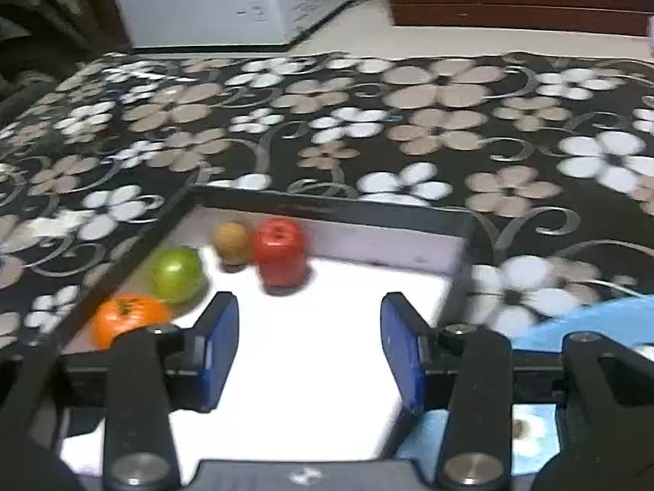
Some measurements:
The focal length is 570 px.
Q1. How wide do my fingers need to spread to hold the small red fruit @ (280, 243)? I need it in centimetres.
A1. 2.8

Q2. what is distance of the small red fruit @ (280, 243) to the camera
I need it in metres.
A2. 0.295

